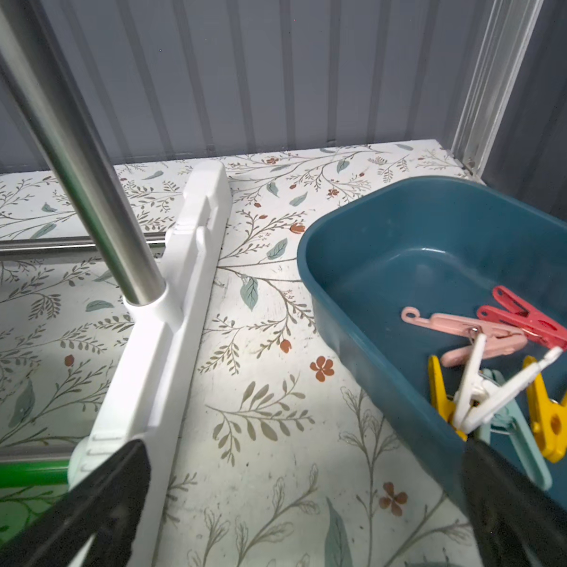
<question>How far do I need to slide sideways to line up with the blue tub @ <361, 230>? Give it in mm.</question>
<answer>36 mm right.</answer>
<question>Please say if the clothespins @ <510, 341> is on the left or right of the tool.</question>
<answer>Right.</answer>
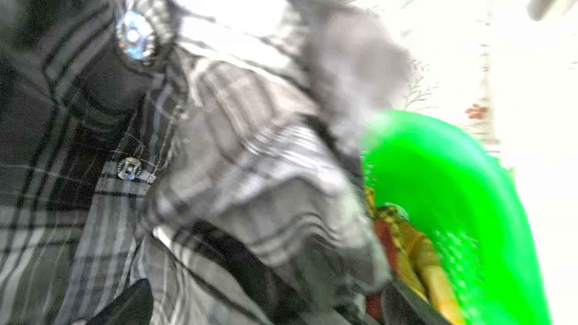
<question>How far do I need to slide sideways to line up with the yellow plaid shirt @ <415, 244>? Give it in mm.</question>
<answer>111 mm right.</answer>
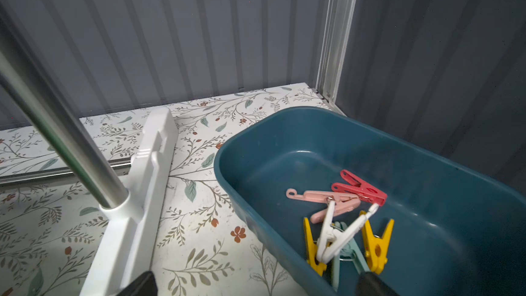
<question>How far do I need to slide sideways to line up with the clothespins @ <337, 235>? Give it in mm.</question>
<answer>67 mm right.</answer>
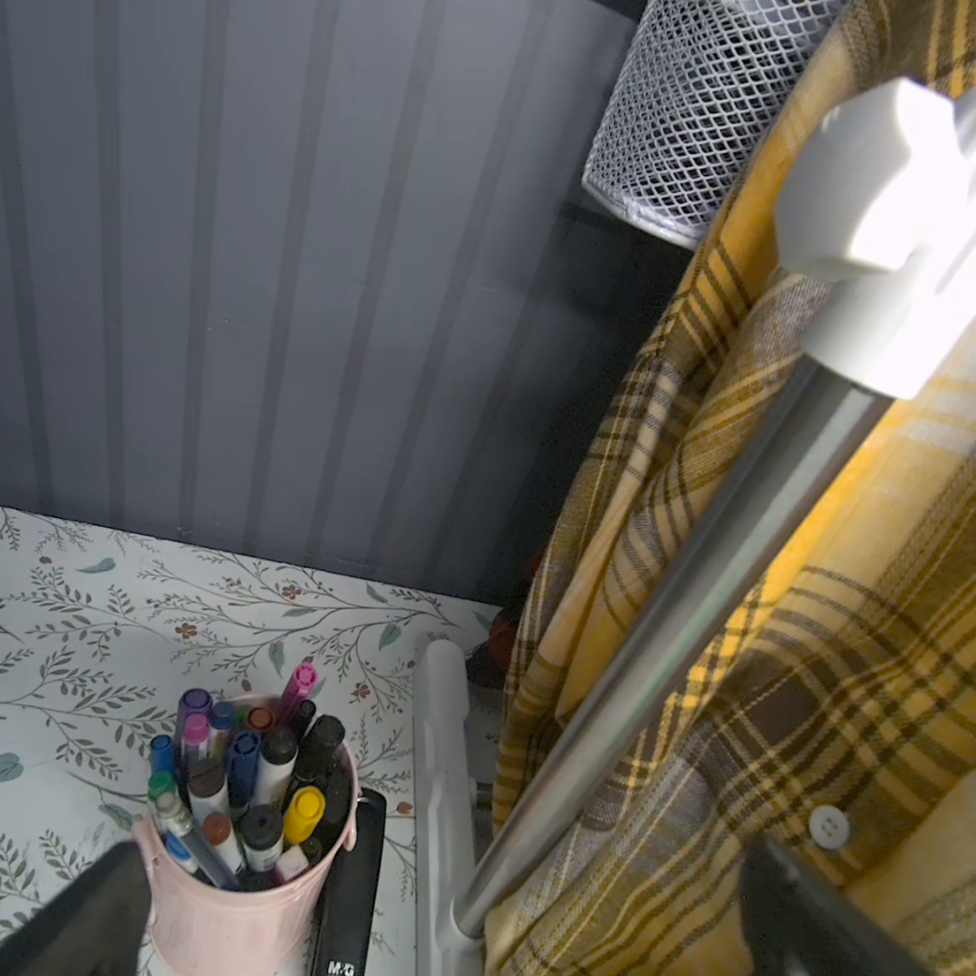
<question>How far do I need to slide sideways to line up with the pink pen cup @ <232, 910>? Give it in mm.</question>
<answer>87 mm left.</answer>
